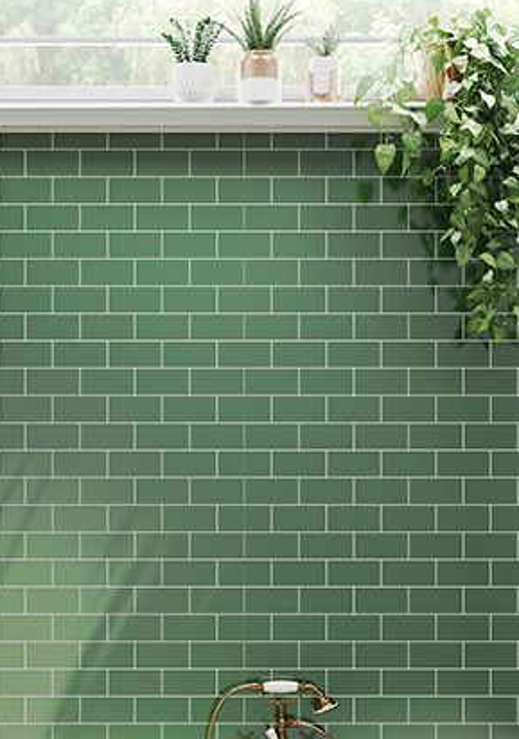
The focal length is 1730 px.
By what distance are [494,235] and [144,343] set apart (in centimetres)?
103

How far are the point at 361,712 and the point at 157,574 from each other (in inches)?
27.6

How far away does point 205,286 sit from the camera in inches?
195

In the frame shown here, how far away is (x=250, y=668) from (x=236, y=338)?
0.94m

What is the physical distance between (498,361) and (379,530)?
1.93 feet

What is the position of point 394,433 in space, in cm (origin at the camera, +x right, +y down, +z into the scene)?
(38, 18, 494)

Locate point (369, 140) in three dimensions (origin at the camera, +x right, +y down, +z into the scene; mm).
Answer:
(310, -644, 5013)

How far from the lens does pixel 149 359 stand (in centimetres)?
493

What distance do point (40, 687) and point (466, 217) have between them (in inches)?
69.8

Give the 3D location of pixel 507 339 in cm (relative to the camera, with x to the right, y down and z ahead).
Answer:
(71, -8, 497)

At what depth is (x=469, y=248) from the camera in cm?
485

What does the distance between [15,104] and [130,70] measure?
389mm

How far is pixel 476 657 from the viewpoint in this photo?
16.0 feet

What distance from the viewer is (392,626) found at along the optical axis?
488 cm

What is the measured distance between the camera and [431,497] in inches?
194

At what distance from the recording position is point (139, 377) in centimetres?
492

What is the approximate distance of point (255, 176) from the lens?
4.99 m

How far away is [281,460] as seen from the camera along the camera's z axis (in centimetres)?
491
